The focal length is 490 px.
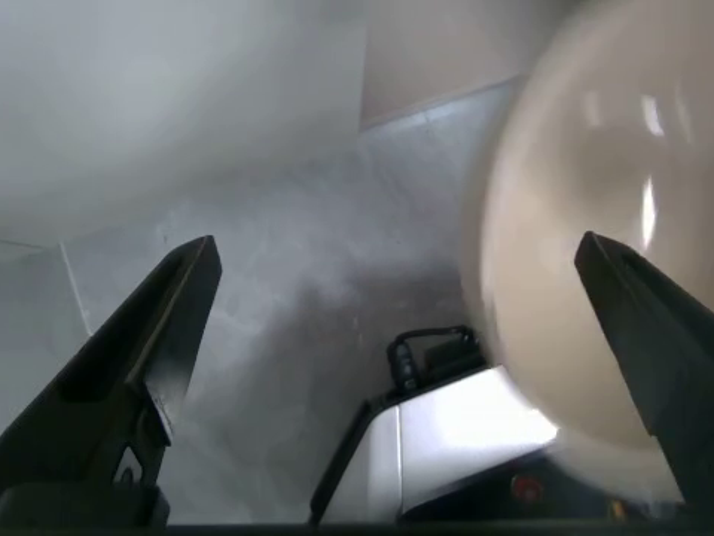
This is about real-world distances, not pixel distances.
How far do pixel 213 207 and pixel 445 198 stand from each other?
34.0cm

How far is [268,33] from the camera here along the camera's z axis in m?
0.34

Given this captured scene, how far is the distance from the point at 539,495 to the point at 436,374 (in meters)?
0.15

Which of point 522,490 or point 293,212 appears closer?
point 522,490

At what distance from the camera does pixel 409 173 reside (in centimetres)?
72.3

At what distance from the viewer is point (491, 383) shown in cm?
46.2

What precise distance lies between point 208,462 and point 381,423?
356mm

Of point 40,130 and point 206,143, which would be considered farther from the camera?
point 206,143

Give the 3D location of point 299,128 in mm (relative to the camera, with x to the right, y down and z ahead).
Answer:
(-63, -154, 540)

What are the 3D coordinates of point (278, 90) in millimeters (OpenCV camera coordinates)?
(-68, -156, 428)

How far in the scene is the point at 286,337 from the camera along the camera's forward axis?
0.70 m

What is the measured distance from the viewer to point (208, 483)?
27.23 inches

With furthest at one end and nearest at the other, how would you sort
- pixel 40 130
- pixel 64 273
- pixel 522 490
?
pixel 64 273 > pixel 522 490 > pixel 40 130

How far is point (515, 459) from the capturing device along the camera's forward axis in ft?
1.53

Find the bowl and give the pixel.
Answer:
(634, 224)

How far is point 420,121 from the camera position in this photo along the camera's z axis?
28.66 inches

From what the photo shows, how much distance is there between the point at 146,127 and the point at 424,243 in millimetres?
426

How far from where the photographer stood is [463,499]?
1.519 ft
